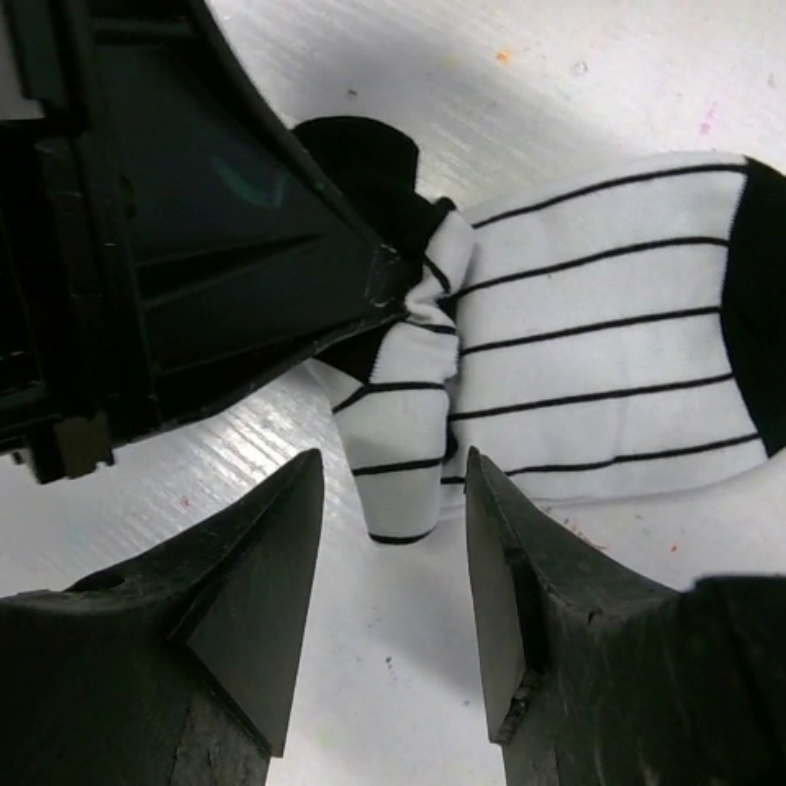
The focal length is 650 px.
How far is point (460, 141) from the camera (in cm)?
17.9
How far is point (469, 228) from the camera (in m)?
0.16
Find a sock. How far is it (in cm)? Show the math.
Location: (654, 315)
Edges: (560, 184), (619, 497)
Apparent size = sqrt((619 - 560)^2 + (497 - 184)^2) = 319 px
Physical size: about 8.5 cm
Depth = focal length * physical size / apparent size = 650 * 8.5 / 319 = 17.3 cm
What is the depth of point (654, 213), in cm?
16.6
